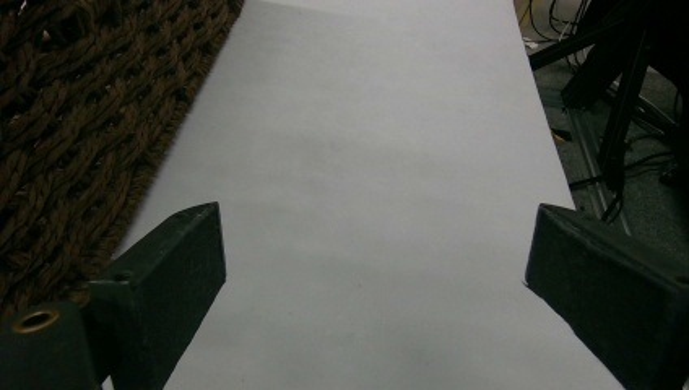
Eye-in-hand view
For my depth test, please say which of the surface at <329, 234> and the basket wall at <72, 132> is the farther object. Farther: the surface at <329, 234>
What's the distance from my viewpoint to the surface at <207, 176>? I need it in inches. It's 7.0 inches away.
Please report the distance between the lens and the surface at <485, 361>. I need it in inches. It's about 5.5 inches away.
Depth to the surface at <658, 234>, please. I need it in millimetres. Roughly 991 millimetres from the viewpoint.
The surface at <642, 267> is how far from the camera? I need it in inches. I'd estimate 2.4 inches.
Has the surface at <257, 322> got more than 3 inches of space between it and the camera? yes
